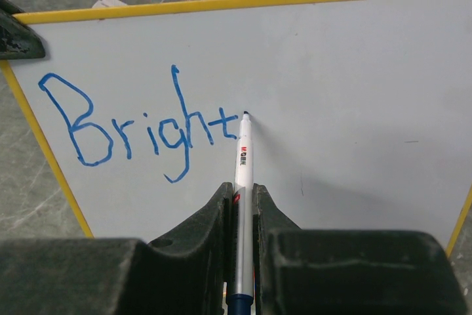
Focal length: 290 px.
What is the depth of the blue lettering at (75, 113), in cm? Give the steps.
Real span ≈ 6.9 cm
Edge pixels: (54, 73), (102, 162)
Span in pixels = √((102 - 54)² + (162 - 73)²) = 101 px
Depth = focal length · real span / span in pixels = 290 · 6.9 / 101 = 19.8 cm
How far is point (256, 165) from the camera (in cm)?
22.4
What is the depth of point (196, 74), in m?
0.188
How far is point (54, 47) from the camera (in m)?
0.176
